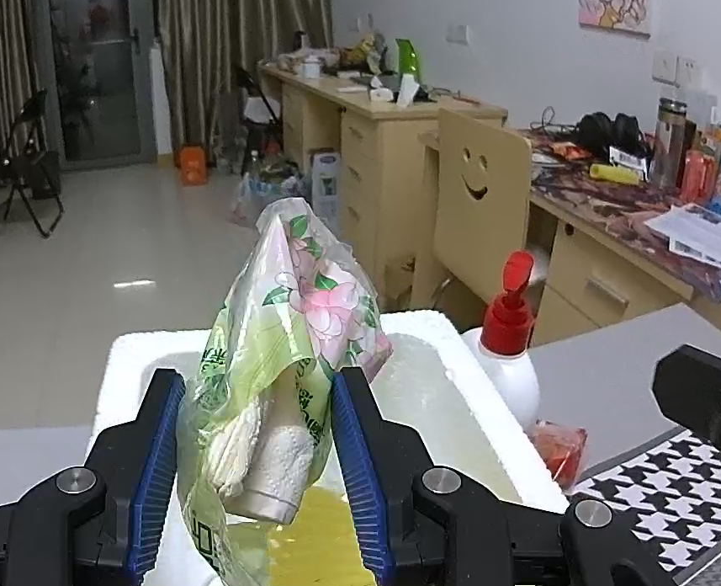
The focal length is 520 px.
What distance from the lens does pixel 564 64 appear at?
1.52m

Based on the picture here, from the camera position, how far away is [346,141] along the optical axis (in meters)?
2.00

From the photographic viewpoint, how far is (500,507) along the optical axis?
79mm

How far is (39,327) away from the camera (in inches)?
66.06

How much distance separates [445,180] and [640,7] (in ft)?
2.62

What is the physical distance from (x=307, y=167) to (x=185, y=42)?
1.46 metres

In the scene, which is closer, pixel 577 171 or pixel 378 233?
pixel 577 171

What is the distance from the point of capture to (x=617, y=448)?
0.41m

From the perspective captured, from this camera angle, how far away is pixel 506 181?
1066mm

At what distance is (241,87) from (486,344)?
3.04 m

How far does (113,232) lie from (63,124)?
4.637ft

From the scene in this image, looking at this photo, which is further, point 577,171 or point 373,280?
point 373,280

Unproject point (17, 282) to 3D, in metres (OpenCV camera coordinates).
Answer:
(-1.504, -0.021, 1.931)

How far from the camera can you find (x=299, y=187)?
7.957 feet

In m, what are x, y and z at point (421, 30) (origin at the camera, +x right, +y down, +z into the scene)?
(0.343, -1.261, 2.304)

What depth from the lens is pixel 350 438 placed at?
0.10 m

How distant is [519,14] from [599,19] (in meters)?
0.41

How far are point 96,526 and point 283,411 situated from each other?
0.05 meters

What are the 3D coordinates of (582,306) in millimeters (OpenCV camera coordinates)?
(444, 33, 965)

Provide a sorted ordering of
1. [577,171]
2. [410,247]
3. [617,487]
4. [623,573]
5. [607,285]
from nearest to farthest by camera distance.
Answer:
[623,573] < [617,487] < [607,285] < [577,171] < [410,247]

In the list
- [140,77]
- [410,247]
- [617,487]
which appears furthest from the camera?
[140,77]

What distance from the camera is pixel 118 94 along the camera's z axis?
3189mm
